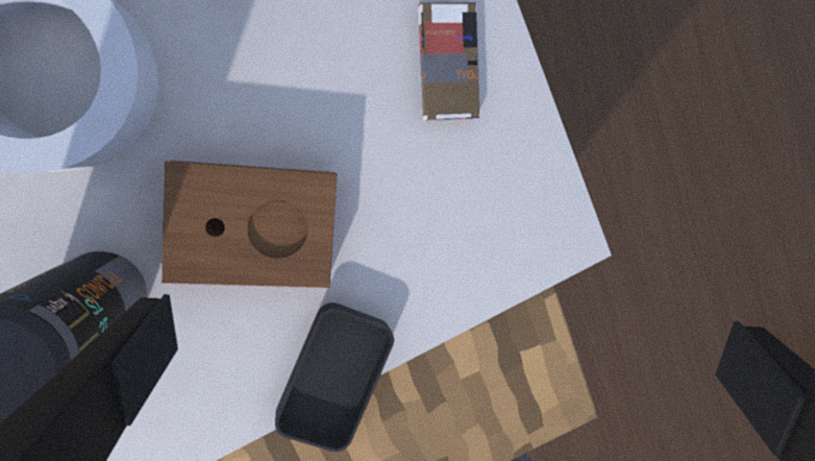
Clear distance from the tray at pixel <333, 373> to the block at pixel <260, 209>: 0.7 inches
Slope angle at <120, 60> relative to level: 0°
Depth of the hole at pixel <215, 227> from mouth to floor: 0.8 inches
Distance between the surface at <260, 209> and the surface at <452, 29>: 6.7 inches
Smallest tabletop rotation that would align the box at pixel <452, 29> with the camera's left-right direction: 87°
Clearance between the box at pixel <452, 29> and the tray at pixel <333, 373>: 5.4 inches
